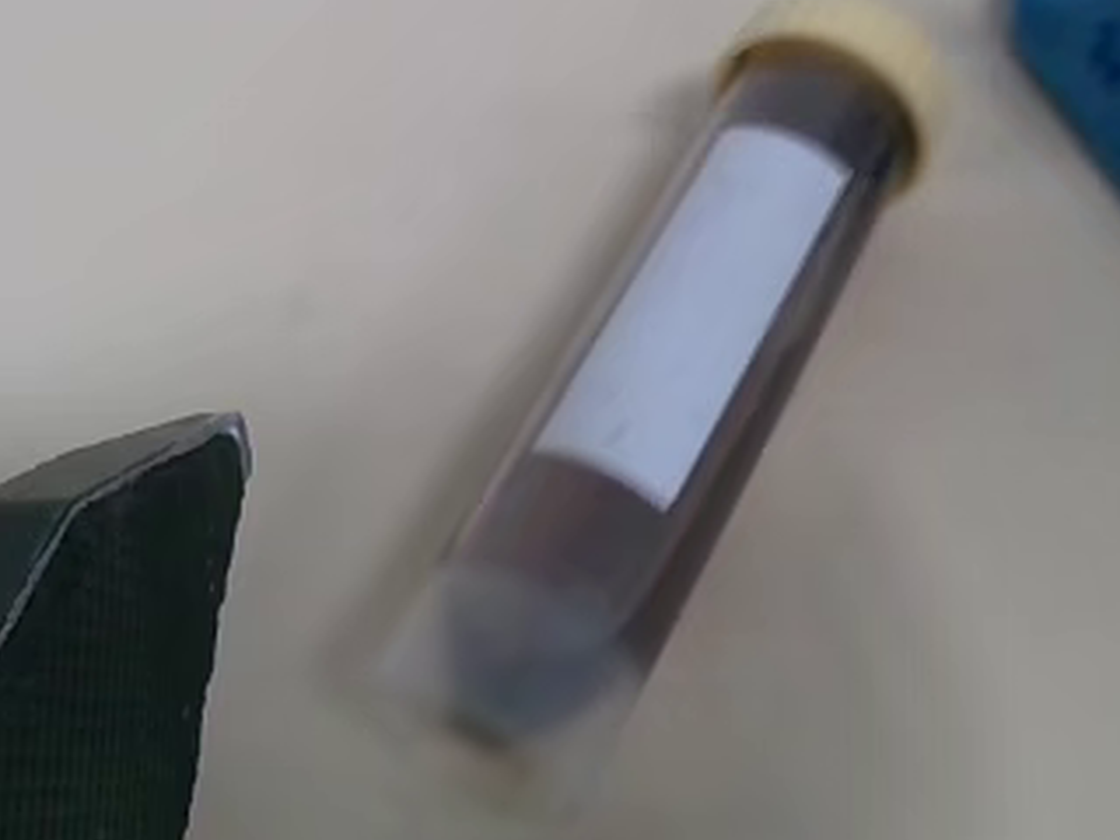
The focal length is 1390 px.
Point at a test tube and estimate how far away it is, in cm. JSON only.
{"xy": [519, 659], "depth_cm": 14.3}
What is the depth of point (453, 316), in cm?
19.7
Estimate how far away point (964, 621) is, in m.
0.161
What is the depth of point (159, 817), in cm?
8.3
